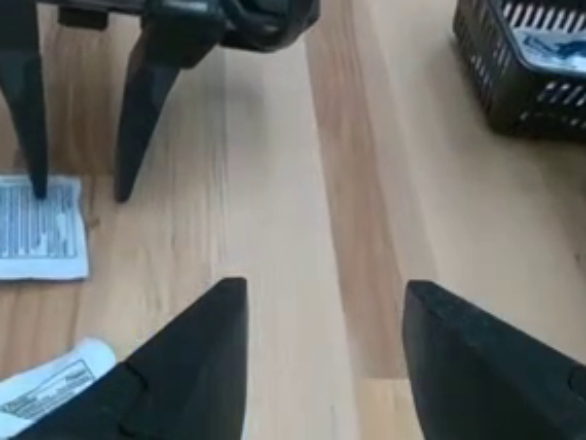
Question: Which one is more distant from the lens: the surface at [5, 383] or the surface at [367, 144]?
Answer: The surface at [367, 144]

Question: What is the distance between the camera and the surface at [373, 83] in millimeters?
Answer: 348mm

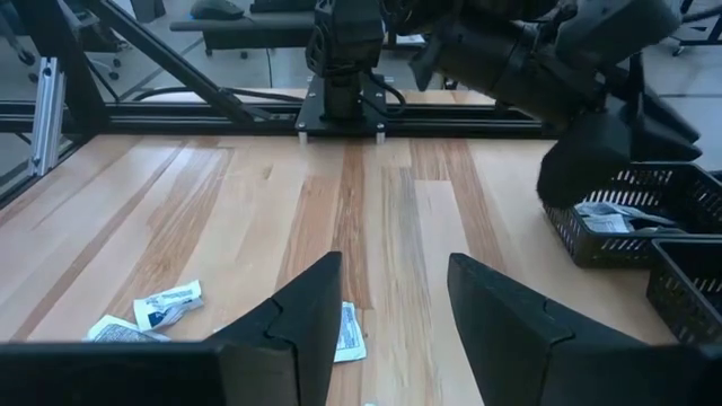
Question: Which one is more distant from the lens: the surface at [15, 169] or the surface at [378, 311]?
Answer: The surface at [15, 169]

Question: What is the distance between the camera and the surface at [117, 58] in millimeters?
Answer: 3256mm

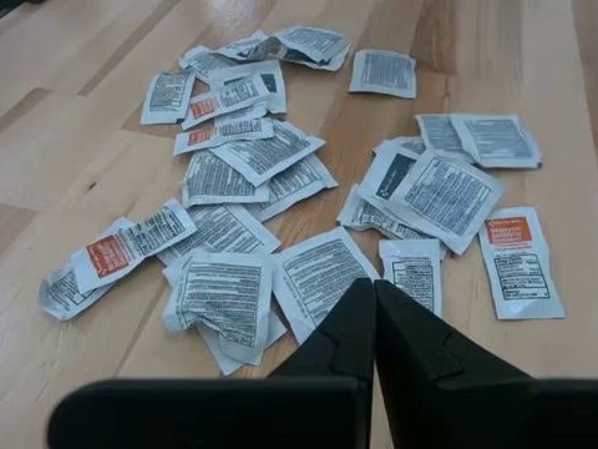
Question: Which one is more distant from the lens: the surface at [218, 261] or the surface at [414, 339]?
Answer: The surface at [218, 261]

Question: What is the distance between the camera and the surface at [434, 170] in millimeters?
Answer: 221mm

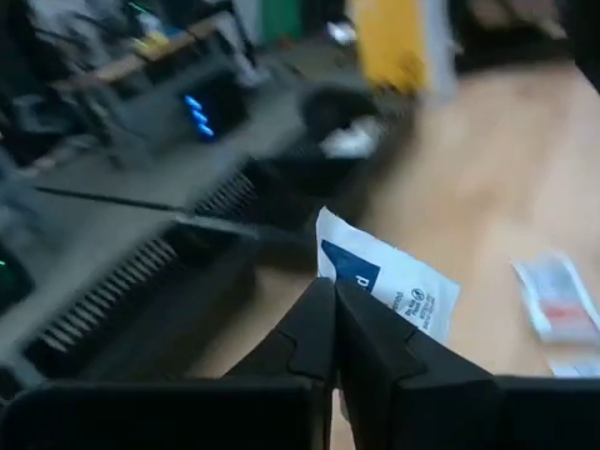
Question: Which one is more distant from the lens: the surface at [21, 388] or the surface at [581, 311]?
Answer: The surface at [21, 388]

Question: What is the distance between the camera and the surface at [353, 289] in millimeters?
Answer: 98mm

